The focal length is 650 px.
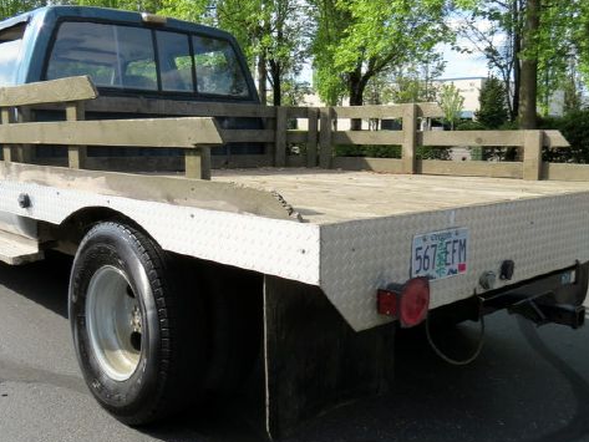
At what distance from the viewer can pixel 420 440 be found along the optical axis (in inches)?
121

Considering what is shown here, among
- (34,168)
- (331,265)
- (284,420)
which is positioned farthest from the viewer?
(34,168)

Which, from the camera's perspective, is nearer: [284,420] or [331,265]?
[331,265]

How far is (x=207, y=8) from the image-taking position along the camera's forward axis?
1696 centimetres

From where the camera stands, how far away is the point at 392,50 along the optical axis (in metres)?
15.8

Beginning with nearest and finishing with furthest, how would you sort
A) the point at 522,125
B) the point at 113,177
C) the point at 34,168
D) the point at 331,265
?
the point at 331,265
the point at 113,177
the point at 34,168
the point at 522,125

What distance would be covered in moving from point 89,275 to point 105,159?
123 centimetres

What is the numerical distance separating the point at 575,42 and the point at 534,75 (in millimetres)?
1740

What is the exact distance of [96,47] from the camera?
488 centimetres

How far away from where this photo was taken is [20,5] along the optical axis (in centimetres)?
3459

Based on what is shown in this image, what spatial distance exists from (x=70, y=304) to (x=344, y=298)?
1838mm

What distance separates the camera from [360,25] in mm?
14406

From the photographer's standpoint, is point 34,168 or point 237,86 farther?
point 237,86

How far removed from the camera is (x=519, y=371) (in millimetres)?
3980

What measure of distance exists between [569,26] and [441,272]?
13.6 meters

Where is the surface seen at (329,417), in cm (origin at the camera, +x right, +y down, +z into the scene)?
(17, 99, 330)

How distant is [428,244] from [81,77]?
1.95m

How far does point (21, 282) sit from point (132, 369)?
3.18m

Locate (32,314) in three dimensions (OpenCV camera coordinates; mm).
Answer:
(-2029, 726, 4944)

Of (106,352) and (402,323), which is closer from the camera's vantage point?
(402,323)

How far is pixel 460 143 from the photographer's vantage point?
4.93 meters

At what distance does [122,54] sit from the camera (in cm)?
505

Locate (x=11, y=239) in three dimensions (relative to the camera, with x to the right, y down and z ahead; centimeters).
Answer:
(-206, 14, 464)
